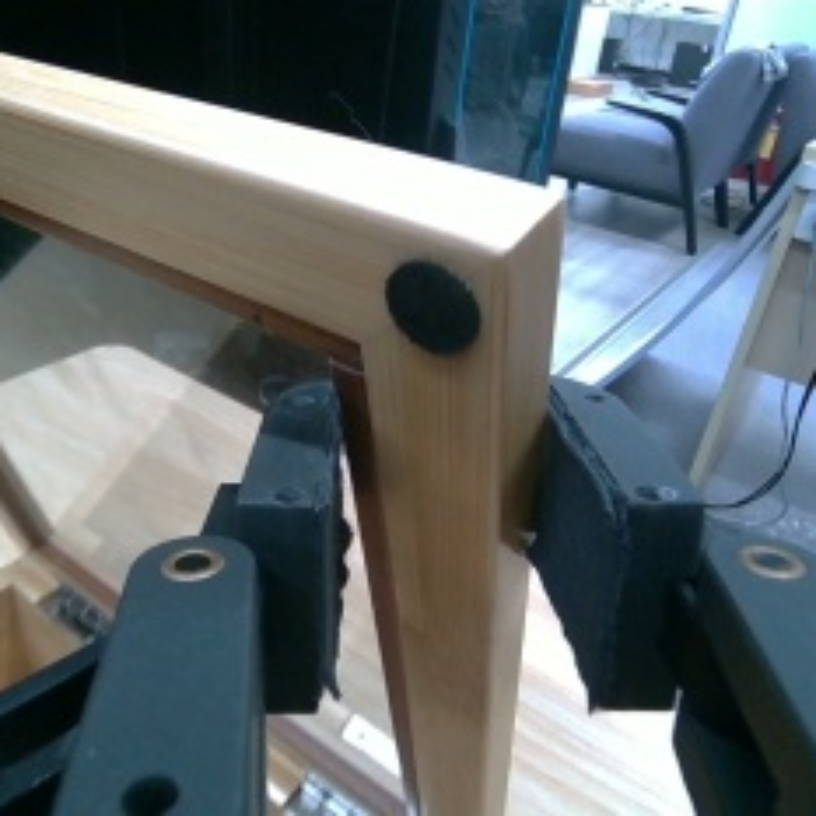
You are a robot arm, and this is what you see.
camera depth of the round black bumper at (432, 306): 75 millimetres.
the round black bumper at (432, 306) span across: 11 millimetres.
